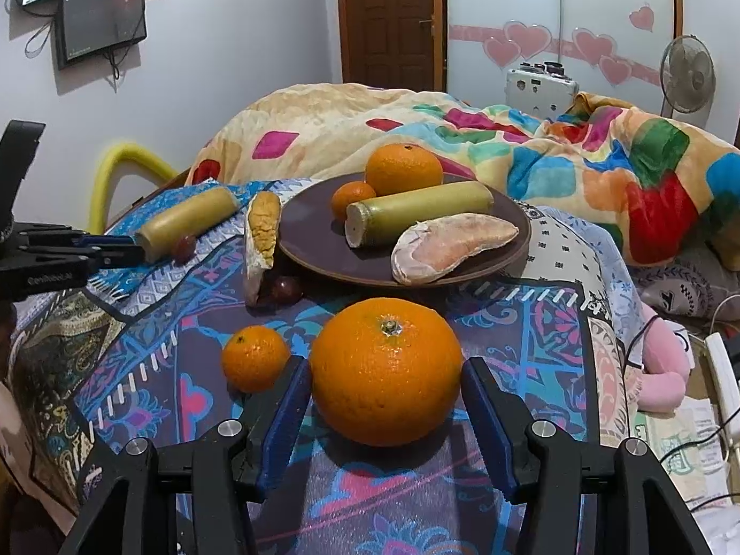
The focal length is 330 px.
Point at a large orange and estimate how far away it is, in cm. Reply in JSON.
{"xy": [386, 363], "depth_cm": 10.5}
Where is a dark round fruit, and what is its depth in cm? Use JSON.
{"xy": [285, 290], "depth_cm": 19.2}
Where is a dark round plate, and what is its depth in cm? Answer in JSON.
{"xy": [311, 240], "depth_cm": 23.8}
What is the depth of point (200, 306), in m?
0.197
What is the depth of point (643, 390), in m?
0.284
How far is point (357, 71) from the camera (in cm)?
236.8
